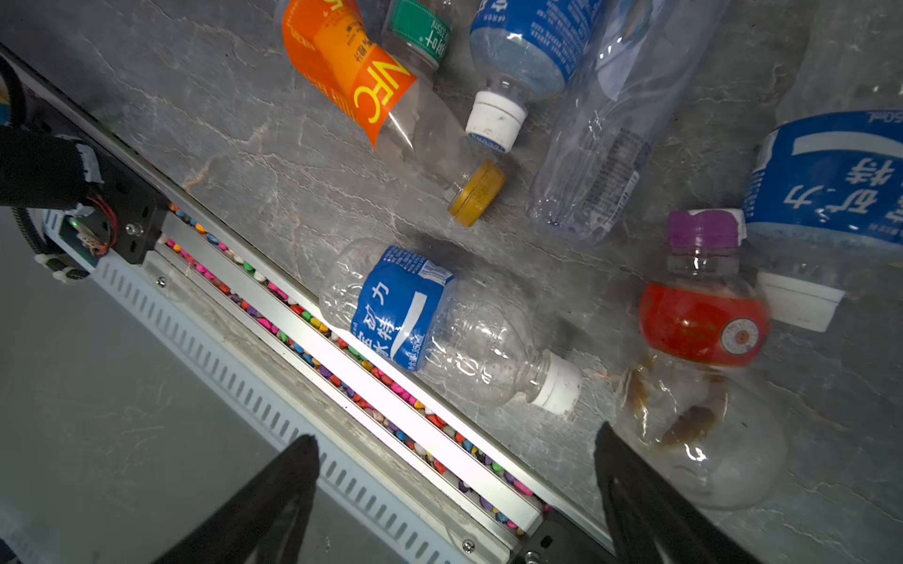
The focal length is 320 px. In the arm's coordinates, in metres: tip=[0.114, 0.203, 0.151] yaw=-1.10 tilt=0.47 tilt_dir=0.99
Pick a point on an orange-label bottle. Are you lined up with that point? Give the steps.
Orange-label bottle: pixel (346, 65)
Going straight down, the gripper lands at: (489, 357)
Offset right in the image ~ -0.075 m
Offset up in the image ~ 0.148 m
Image right, in the arm's axes = (cos(yaw), sin(yaw)) = (cos(-1.10), sin(-1.10)) = (0.454, -0.891)
Image up, in the arm's axes = (-sin(yaw), cos(yaw)) = (0.891, 0.454)
Move = offset right * image right + offset up * image up = -0.075 * (0.454, -0.891) + 0.148 * (0.891, 0.454) = (0.098, 0.134) m
Goal = tip + move = (0.114, 0.203) + (0.098, 0.134) = (0.212, 0.337) m
Distance to move = sqrt(0.098**2 + 0.134**2) = 0.166 m
Lined up (within 0.02 m)? 0.166 >= 0.02, so no
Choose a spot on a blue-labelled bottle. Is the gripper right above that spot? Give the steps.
Blue-labelled bottle: pixel (823, 206)
Going straight down, the gripper lands at: (489, 357)
Offset right in the image ~ 0.145 m
Offset up in the image ~ 0.072 m
Image right, in the arm's axes = (cos(yaw), sin(yaw)) = (cos(-1.10), sin(-1.10)) = (0.454, -0.891)
Image up, in the arm's axes = (-sin(yaw), cos(yaw)) = (0.891, 0.454)
Move = offset right * image right + offset up * image up = 0.145 * (0.454, -0.891) + 0.072 * (0.891, 0.454) = (0.130, -0.097) m
Goal = tip + move = (0.114, 0.203) + (0.130, -0.097) = (0.244, 0.106) m
Distance to move = sqrt(0.130**2 + (-0.097)**2) = 0.162 m
Lined up (within 0.02 m)? 0.162 >= 0.02, so no
